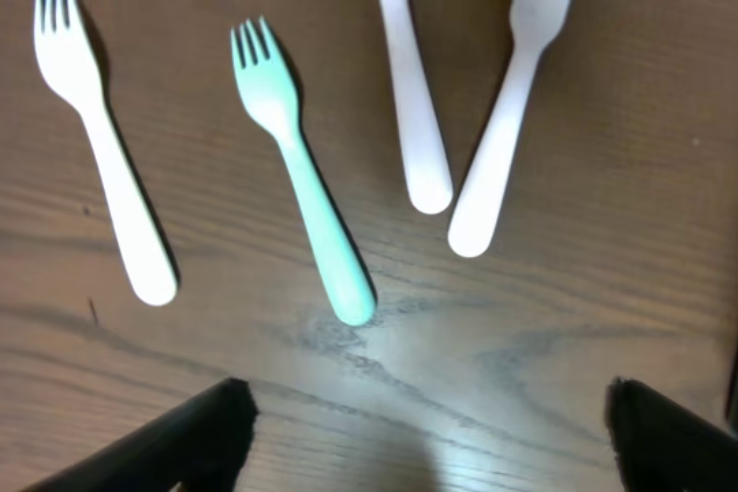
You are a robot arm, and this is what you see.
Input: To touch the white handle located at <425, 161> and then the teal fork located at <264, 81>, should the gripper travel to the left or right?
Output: Left.
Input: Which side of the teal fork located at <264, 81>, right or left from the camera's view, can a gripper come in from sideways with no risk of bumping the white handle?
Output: Left.
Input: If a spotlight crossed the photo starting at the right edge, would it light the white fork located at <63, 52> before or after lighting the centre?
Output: After.
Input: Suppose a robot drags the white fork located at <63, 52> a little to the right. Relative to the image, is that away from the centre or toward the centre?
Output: Toward the centre.
